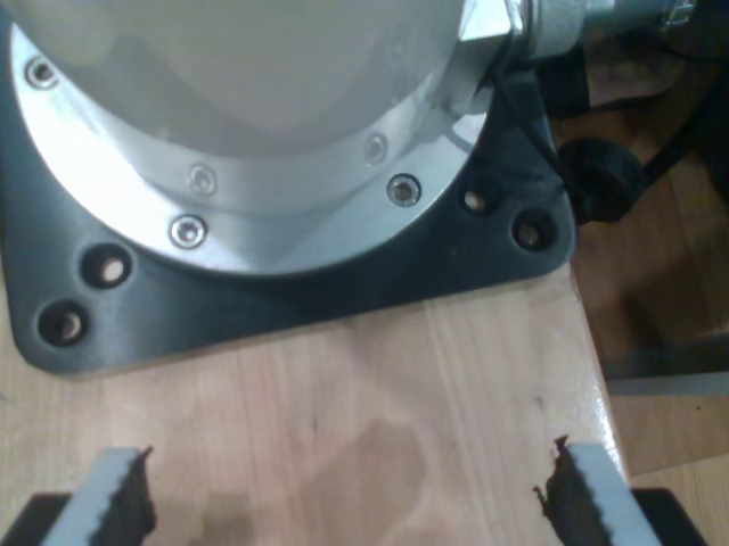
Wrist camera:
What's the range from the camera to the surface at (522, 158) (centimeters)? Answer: That's 19.2 cm.
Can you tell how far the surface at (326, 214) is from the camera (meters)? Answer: I'd say 0.139 m.
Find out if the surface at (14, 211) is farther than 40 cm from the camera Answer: no
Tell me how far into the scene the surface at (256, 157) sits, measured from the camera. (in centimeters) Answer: About 10.1 cm from the camera.
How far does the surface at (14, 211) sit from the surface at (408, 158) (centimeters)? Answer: Best guess: 10.9 cm.
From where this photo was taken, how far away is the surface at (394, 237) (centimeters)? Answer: The surface at (394, 237) sits about 16.9 cm away.
